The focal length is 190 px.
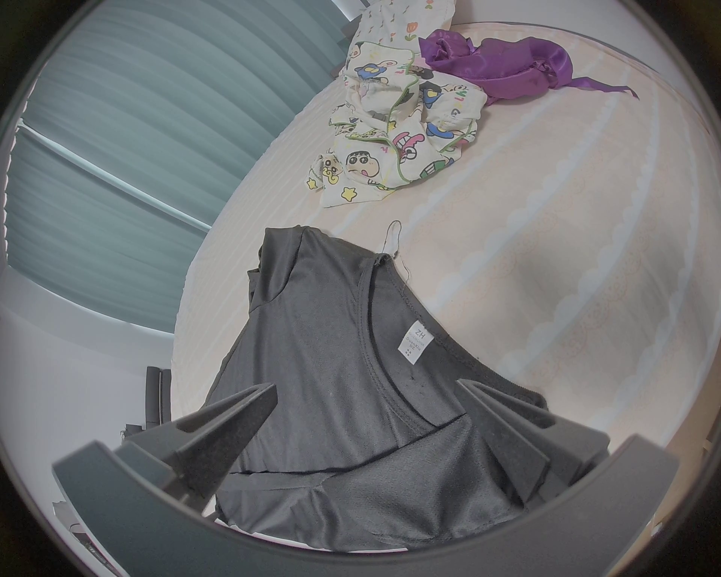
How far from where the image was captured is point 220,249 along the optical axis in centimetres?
62.6

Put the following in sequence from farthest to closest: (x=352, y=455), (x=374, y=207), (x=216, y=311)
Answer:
(x=216, y=311), (x=374, y=207), (x=352, y=455)

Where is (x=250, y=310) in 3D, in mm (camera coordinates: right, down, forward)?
(-182, 35, 298)

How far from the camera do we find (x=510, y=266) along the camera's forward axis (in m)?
0.13

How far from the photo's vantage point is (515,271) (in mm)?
125

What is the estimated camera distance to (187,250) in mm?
1284

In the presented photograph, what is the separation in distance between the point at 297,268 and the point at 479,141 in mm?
283

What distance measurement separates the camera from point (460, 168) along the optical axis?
17.6cm

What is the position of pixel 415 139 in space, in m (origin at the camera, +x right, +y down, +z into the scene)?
(0.057, -0.154, 0.167)

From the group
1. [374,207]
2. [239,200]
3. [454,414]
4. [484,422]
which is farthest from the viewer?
[239,200]

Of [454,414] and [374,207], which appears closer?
[454,414]

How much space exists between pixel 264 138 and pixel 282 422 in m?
1.53

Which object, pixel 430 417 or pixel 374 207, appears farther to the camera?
pixel 374 207

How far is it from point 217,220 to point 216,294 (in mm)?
751

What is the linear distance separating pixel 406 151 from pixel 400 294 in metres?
0.15

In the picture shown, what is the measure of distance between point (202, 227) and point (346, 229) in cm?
162.4

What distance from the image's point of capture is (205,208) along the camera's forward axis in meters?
1.15

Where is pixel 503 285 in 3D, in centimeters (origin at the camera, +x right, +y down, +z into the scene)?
(10.9, -0.3, 12.8)

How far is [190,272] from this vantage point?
1.04m

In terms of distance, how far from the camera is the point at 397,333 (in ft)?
0.54

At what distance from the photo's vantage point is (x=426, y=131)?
6.79 inches

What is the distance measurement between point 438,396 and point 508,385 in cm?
5.1

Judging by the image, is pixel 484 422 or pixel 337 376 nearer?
pixel 484 422
